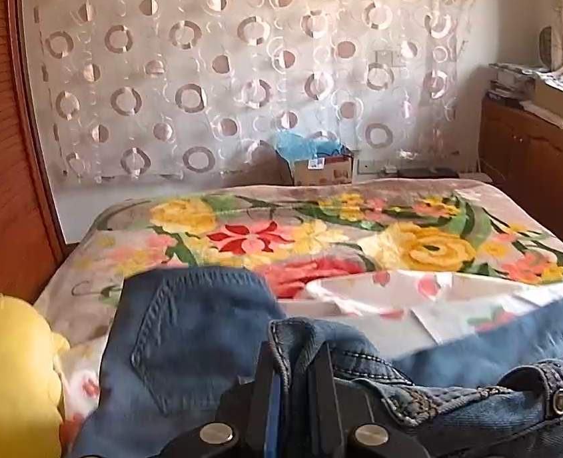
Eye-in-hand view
Q1. How far is the spot at pixel [486, 29] away from the spot at pixel [96, 426] in feet?
A1. 7.7

Q2. How far is the circle-patterned curtain near [238, 33] away from the back pocket near [186, 341] in feet?
A2. 5.8

Q3. How far is the spot at pixel [426, 145] away from the floral blanket near [305, 227] in feet?
A3. 3.9

Q4. How far is the spot at pixel [285, 126] away from the spot at pixel [500, 6] in feet?
A4. 4.5

Q5. How far is the spot at pixel [474, 135] away from the spot at pixel [373, 238] in feet?
A5. 4.4

Q6. Estimate the camera's range to the floral blanket near [305, 227]. I need it in feet.
A6. 3.9

Q7. Is the circle-patterned curtain near [238, 33] in front of the spot at pixel [373, 238], as seen from the camera? Return a boolean.
A7. False

Q8. I need to know which is nearer the camera, the back pocket near [186, 341] or the spot at pixel [96, 426].
A8. spot at pixel [96, 426]

